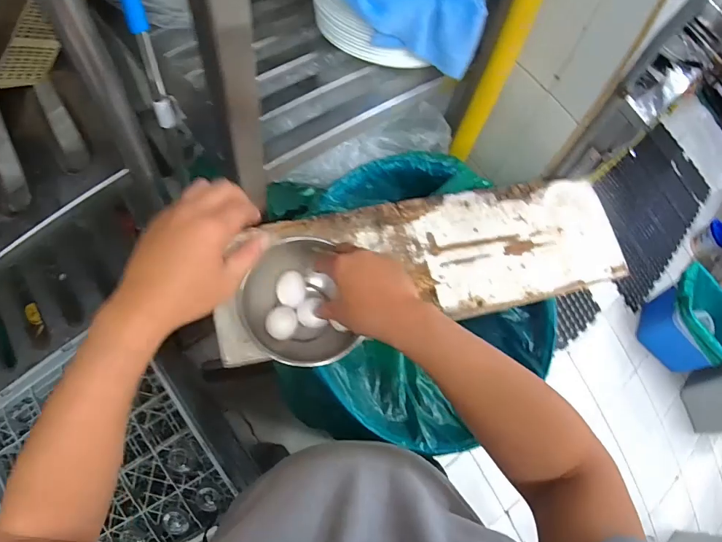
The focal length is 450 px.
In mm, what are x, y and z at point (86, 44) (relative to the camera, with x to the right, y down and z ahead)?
(-238, -224, 323)

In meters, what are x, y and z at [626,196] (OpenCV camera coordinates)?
(1.438, -0.407, 2.046)

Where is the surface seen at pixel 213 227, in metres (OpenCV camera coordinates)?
(-0.119, -0.036, 0.349)

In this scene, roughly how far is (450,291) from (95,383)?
0.515m

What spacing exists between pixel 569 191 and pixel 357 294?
54.2cm

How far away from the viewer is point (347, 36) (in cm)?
61.5

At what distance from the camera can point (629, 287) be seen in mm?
1873

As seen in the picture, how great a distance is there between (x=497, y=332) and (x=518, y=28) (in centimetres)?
50.4

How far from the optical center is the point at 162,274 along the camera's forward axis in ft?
1.089

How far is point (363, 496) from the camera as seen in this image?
0.340 m

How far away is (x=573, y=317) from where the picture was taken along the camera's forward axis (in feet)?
5.752

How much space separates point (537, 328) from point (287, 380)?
1.458 ft

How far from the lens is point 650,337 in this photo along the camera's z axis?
1753mm

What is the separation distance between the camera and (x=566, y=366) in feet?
5.506

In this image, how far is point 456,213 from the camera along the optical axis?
73.0 centimetres

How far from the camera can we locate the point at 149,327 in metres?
0.325

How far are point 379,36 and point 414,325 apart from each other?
41.9cm
